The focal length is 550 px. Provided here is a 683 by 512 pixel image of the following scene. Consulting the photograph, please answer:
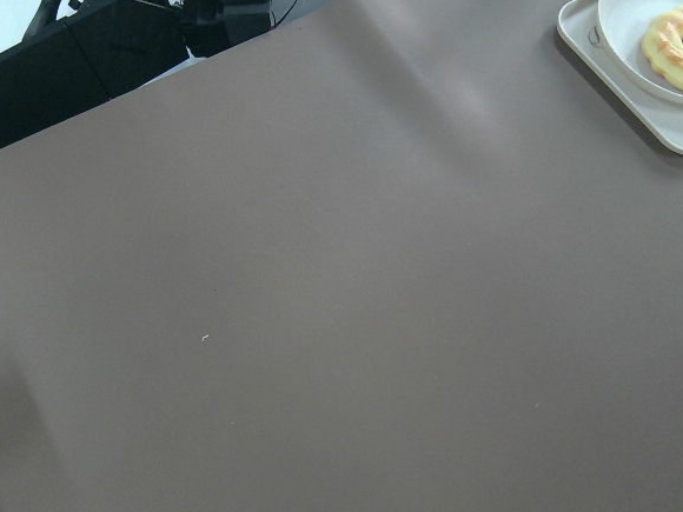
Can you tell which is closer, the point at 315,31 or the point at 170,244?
the point at 170,244

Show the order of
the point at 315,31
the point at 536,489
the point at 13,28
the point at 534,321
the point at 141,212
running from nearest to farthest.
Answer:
the point at 536,489
the point at 534,321
the point at 141,212
the point at 315,31
the point at 13,28

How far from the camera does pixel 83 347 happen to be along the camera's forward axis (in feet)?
1.531

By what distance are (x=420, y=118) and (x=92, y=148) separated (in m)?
0.326

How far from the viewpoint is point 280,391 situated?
456 millimetres

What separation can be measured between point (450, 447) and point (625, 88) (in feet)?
1.352

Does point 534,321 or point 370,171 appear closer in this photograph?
point 534,321

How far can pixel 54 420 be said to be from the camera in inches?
17.49

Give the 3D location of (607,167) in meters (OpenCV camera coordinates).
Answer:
(0.264, -0.088, 0.541)

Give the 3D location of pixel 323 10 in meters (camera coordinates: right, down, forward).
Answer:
(-0.020, -0.272, 0.609)

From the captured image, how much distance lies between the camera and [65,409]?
44.8 cm

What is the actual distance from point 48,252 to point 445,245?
0.361 m

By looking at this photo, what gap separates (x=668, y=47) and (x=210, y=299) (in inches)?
20.58

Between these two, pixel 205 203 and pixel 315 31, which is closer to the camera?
pixel 205 203

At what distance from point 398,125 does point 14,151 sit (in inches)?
14.82

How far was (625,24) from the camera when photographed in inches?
23.71

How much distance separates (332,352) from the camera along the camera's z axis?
468 mm

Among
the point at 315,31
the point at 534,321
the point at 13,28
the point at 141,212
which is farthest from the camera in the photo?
the point at 13,28

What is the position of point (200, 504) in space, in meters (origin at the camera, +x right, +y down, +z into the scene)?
(-0.109, 0.193, 0.423)

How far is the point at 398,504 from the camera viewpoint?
0.425m

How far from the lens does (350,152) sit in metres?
0.543

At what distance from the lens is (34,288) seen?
0.485m

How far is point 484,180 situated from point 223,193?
0.828 feet
